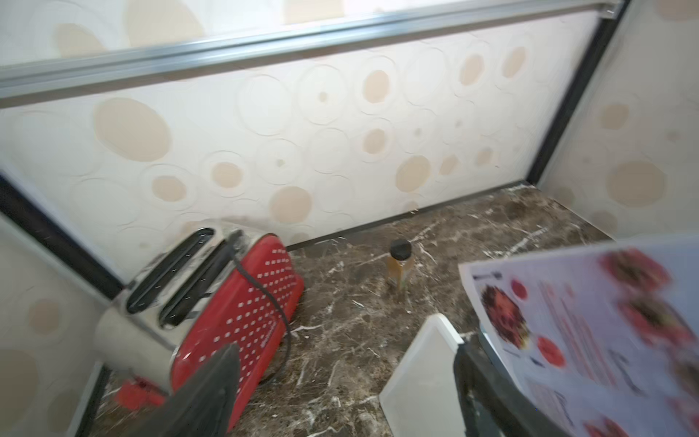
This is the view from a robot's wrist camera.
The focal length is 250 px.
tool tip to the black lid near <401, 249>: 389 mm
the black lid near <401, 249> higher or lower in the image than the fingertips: higher
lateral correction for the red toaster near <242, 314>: left
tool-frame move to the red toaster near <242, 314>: left: 150 mm / down: 187 mm / forward: 194 mm
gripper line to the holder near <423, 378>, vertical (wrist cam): down: 199 mm
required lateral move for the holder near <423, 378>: right
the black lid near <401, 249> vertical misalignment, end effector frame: down: 175 mm
